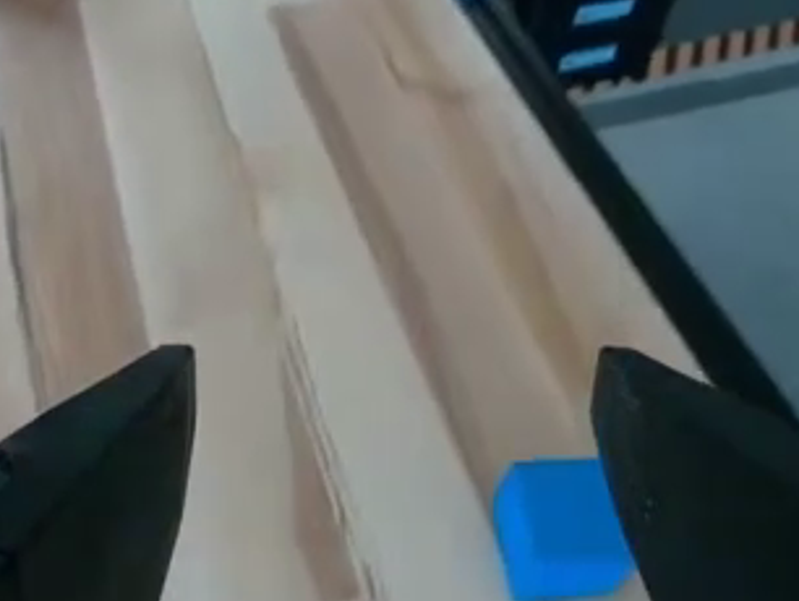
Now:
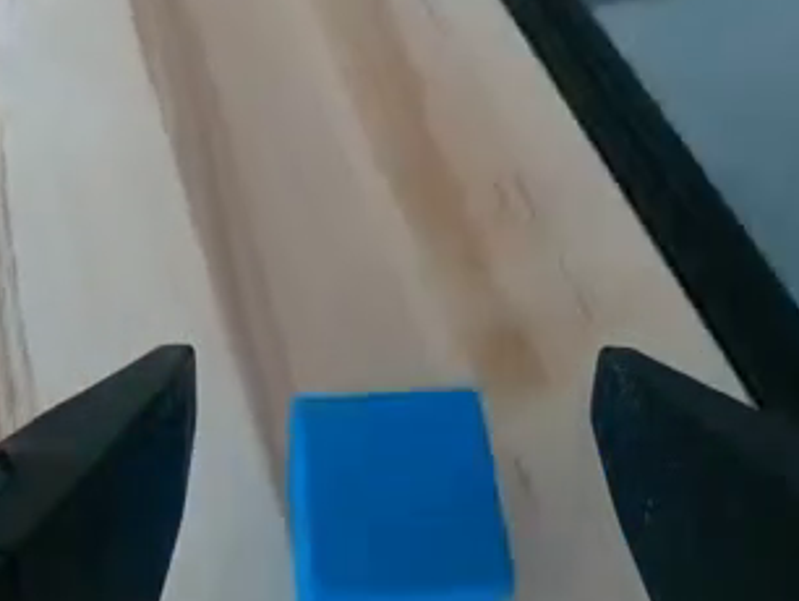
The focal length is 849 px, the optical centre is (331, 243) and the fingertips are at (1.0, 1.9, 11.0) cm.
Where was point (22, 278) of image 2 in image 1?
[320, 398]
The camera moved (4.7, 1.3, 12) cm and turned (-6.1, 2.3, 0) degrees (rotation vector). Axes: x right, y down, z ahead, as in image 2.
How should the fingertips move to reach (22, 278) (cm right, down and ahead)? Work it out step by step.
Match in image 1: (320, 398)
Lens distortion: small
With the camera's turn undone = (320, 398) rotated by (6.1, -2.3, 0) degrees = (286, 306)
Shift in x = 286 - 22 = 264 px
Pixels from centre = 286 - 331 = -45 px
Depth = (focal length · move right - pixels from centre · move ahead) / shift = (849 · 4.7 - (-45) · 12) / 264 = (3990.3 - (-540)) / 264 = 4530.3 / 264 = 17.2 cm
Right of the camera = (x - centre x) · depth / focal length = (22 - 331) · 17.2 / 849 = -6.3 cm
Down from the camera = (y - centre y) · depth / focal length = (278 - 243) · 17.2 / 849 = 0.7 cm
From the fingertips = (right, down, depth) - fingertips = (-6.3, 0.7, 17.2) - (1.0, 1.9, 11.0) = (-7.3, -1.2, 6.2) cm
Between the fingers? no
